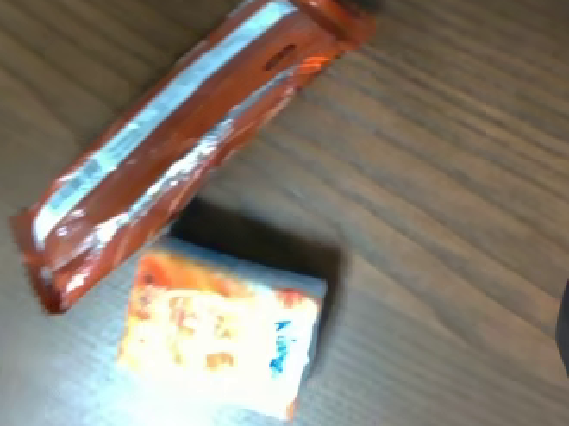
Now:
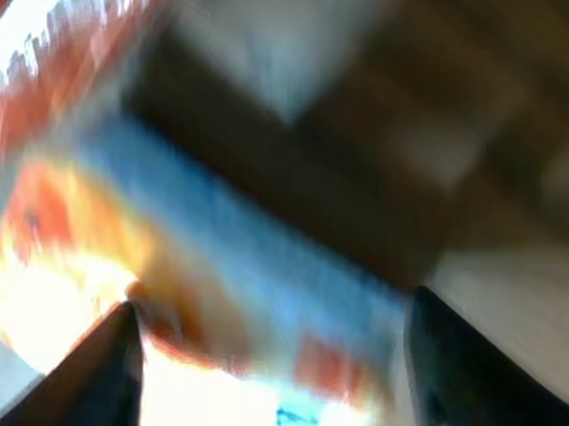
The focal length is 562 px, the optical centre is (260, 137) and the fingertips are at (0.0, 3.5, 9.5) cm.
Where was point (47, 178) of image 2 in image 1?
[151, 263]
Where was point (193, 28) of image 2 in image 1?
[208, 195]
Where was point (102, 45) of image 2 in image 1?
[176, 204]
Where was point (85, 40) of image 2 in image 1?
[170, 202]
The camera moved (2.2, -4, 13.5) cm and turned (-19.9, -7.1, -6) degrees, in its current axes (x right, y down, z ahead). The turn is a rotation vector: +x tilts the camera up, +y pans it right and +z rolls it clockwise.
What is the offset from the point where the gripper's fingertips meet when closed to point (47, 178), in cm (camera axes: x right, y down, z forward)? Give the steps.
In image 1: (151, 263)
Lens distortion: small
Without the rotation = (151, 263) rotated by (19.9, 7.1, 6) degrees = (221, 57)
Disparity in x = 221 - 47 = 174 px
Pixels from centre = 221 - 260 = -39 px
Depth = (focal length * move right - pixels from centre * move ahead) / disparity = (562 * 2.2 - (-39) * 13.5) / 174 = (1236.4 - (-526.5)) / 174 = 1762.9 / 174 = 10.1 cm
Right of the camera = (x - centre x) * depth / focal length = (47 - 260) * 10.1 / 562 = -3.8 cm
Down from the camera = (y - centre y) * depth / focal length = (178 - 137) * 10.1 / 562 = 0.7 cm
Offset = (right, down, depth) - fingertips = (-3.8, 0.7, 10.1) - (0.0, 3.5, 9.5) = (-3.8, -2.8, 0.6) cm
Between the fingers? no
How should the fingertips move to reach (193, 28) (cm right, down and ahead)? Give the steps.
In image 1: (208, 195)
Lens distortion: small
Without the rotation = (208, 195) rotated by (19.9, 7.1, 6) degrees = (283, -5)
Disparity in x = 283 - 193 = 90 px
Pixels from centre = 283 - 260 = 23 px
Depth = (focal length * move right - pixels from centre * move ahead) / disparity = (562 * 2.2 - 23 * 13.5) / 90 = (1236.4 - 310.5) / 90 = 925.9 / 90 = 10.3 cm
Right of the camera = (x - centre x) * depth / focal length = (193 - 260) * 10.3 / 562 = -1.2 cm
Down from the camera = (y - centre y) * depth / focal length = (28 - 137) * 10.3 / 562 = -2.0 cm
Offset = (right, down, depth) - fingertips = (-1.2, -2.0, 10.3) - (0.0, 3.5, 9.5) = (-1.2, -5.5, 0.8) cm
Between the fingers? no
